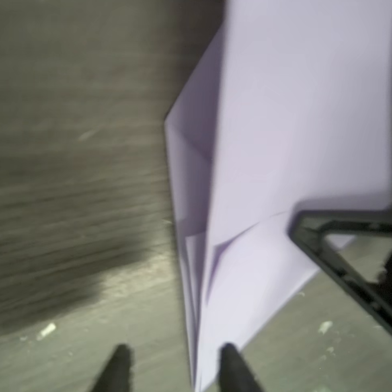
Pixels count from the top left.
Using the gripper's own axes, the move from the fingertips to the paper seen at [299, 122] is 0.06m right, 0.07m up and 0.06m forward.
